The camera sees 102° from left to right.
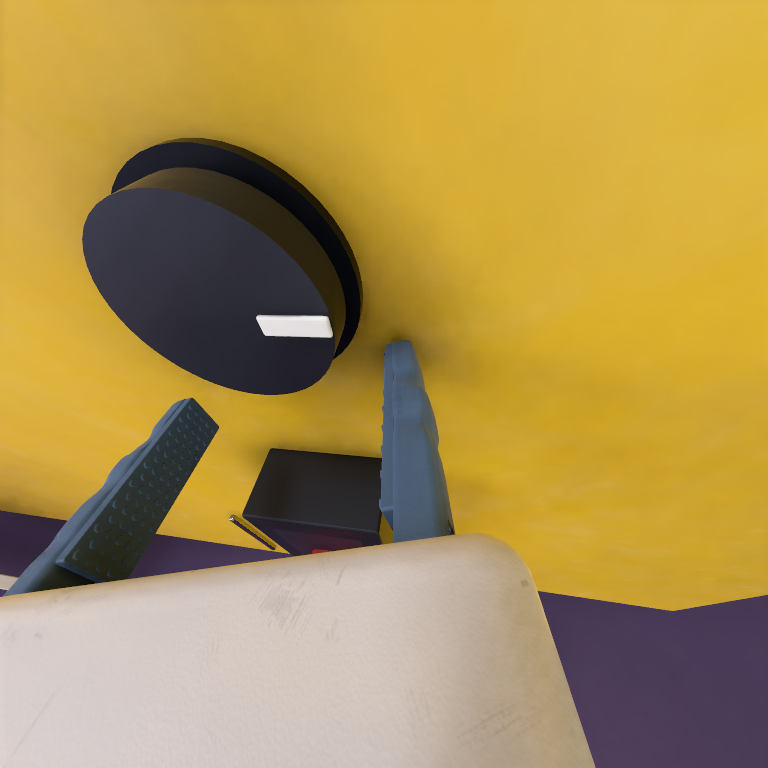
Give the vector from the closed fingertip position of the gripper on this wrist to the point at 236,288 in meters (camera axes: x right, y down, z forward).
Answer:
(-0.048, -0.021, -0.043)

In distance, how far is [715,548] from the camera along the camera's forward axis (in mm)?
252

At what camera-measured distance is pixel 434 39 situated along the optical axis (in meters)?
0.066

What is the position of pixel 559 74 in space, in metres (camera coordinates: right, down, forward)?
(0.038, -0.067, 0.067)

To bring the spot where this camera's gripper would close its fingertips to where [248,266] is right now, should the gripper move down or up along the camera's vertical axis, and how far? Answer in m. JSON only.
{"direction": "up", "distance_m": 0.025}

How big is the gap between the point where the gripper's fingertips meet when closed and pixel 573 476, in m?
0.149

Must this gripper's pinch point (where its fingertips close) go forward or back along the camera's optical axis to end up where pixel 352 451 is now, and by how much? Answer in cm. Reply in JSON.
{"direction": "forward", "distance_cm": 7.9}

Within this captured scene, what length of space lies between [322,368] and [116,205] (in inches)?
2.79

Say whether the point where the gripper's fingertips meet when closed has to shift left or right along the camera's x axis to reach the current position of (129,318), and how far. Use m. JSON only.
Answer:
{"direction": "left", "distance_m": 0.094}

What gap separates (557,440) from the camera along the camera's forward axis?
0.170m

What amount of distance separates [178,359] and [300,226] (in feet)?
0.251

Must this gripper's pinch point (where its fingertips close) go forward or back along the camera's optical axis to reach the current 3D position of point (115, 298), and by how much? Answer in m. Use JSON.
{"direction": "back", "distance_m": 0.032}

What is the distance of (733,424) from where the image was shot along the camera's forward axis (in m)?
0.141

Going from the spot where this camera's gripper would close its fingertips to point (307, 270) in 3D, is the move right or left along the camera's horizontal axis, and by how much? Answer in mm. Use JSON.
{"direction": "left", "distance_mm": 25}

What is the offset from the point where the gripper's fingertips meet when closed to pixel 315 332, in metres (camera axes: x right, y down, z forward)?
(-0.025, -0.008, -0.038)

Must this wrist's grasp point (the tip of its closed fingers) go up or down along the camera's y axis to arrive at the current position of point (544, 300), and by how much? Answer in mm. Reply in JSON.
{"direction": "up", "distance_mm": 21}

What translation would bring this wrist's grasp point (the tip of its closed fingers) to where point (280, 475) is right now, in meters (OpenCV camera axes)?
(-0.074, 0.071, 0.077)

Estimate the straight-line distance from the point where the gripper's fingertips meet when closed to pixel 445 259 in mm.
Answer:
50

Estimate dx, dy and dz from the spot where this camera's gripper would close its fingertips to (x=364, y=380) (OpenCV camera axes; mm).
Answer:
(-13, 7, 19)

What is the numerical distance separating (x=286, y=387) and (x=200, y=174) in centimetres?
7.4
